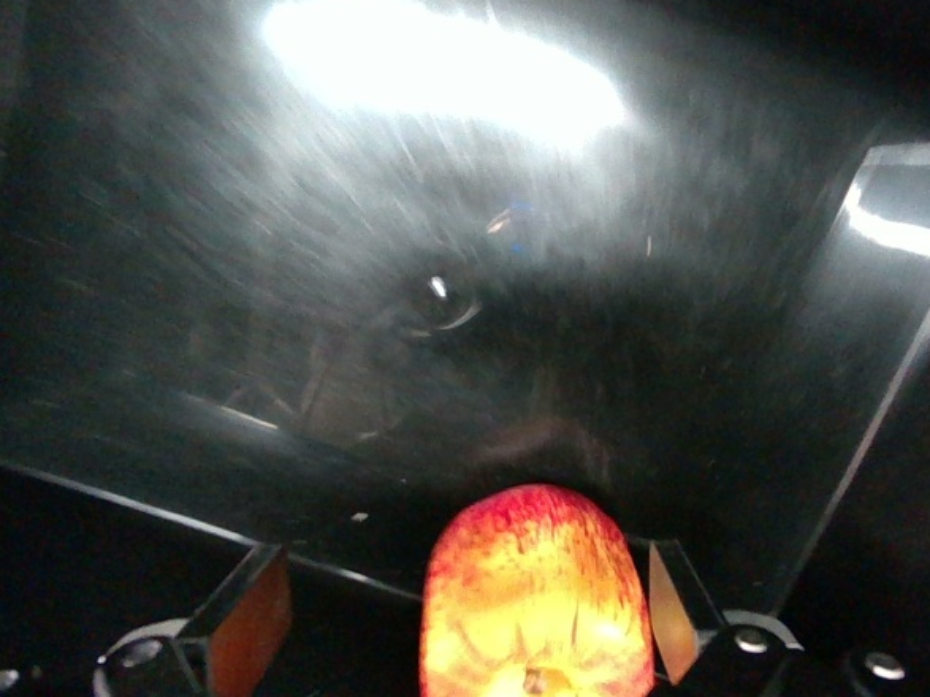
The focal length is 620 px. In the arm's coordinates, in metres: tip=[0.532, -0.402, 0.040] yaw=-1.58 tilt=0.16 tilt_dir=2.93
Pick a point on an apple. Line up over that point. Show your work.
Apple: at (533, 597)
Spot straight below the gripper: (476, 534)
Offset right in the picture ~ 0.016 m
Offset up in the picture ~ -0.006 m
Picture right, in the arm's axes = (cos(yaw), sin(yaw)) = (cos(-1.58), sin(-1.58)) = (-0.009, -1.000)
Picture up, in the arm's axes = (-sin(yaw), cos(yaw)) = (1.000, -0.009)
Move = offset right * picture right + offset up * picture up = 0.016 * (-0.009, -1.000) + (-0.006) * (1.000, -0.009) = (-0.006, -0.016) m
Target = tip + move = (0.532, -0.402) + (-0.006, -0.016) = (0.526, -0.418) m
Length of the move = sqrt((-0.006)**2 + (-0.016)**2) = 0.017 m
Lined up to begin with (within 0.02 m)? 0.017 < 0.02, so yes
